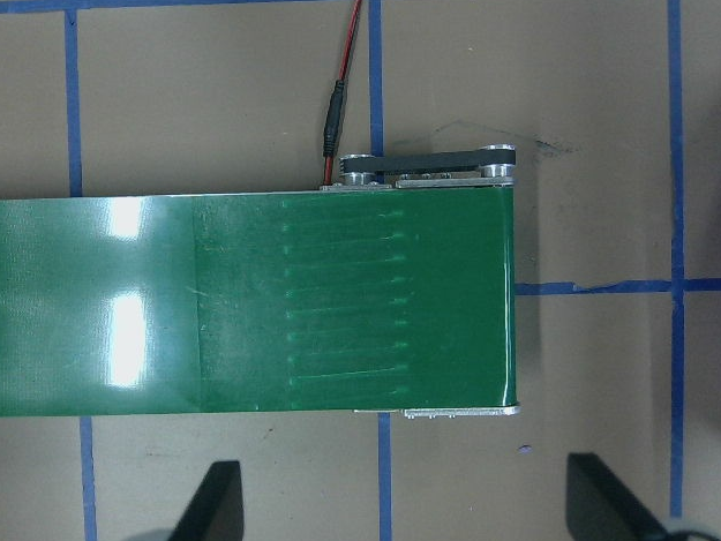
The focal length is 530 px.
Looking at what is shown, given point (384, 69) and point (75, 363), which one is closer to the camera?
point (75, 363)

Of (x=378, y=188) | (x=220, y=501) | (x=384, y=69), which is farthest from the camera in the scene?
(x=384, y=69)

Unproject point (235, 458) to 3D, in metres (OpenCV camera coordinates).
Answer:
(-0.101, 0.152, 0.433)

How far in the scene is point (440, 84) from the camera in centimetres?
41.7

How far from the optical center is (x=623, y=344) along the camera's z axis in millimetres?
425

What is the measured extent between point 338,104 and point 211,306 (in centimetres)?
18.1

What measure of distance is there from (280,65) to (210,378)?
24.4 cm

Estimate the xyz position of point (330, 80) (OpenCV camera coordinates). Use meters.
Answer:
(-0.024, -0.149, 0.418)

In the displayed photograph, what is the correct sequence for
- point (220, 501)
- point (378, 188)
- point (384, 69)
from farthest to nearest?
1. point (384, 69)
2. point (378, 188)
3. point (220, 501)

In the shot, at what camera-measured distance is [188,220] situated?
360mm

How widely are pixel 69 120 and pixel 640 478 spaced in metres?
0.54

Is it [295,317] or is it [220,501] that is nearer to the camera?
[220,501]

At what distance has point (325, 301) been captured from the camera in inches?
14.23

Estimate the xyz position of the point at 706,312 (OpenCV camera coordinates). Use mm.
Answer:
(277, 33, 423)

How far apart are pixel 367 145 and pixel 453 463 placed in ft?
0.86

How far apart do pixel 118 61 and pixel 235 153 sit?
0.12 m

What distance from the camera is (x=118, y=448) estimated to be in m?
0.43

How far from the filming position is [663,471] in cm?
43.0

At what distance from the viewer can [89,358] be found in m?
0.36

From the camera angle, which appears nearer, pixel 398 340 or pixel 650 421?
pixel 398 340

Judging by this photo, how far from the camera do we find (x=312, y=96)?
418mm

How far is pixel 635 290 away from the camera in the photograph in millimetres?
423

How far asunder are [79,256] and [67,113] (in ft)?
0.45
